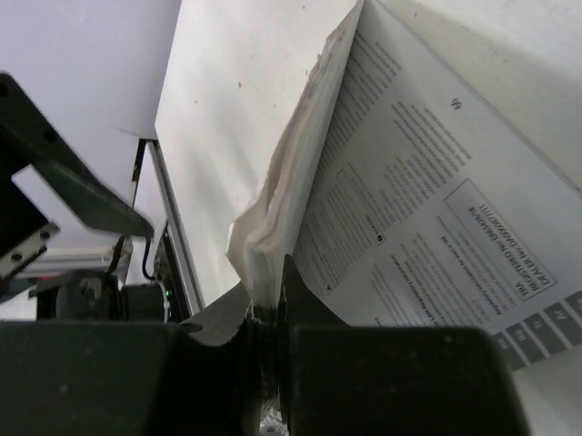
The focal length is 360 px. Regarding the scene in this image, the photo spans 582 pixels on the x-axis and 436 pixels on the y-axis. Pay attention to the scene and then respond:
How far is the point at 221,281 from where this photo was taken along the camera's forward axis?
0.36m

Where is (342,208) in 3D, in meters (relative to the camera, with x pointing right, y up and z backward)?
(0.030, 0.009, -0.211)

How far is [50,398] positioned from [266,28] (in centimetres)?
31.1

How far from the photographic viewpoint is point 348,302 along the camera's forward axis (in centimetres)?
20.6

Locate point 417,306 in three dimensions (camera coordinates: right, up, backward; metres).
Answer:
(0.059, -0.039, -0.167)

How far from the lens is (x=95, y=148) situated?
61.4 centimetres

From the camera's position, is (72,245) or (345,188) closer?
(345,188)

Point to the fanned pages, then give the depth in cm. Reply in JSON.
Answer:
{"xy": [400, 183], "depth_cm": 17.6}

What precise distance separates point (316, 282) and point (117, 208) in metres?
0.13

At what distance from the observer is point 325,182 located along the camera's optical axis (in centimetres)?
22.4

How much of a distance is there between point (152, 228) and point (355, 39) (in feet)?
0.52

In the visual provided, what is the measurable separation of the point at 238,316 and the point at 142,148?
25.41 inches

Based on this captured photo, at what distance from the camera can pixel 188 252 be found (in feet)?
1.49

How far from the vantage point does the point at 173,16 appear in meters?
0.52

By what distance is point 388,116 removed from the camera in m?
0.18

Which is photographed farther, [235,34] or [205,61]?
[205,61]

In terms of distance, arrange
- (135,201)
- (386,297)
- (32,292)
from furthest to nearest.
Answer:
(135,201), (32,292), (386,297)

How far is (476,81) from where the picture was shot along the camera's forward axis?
0.472 ft
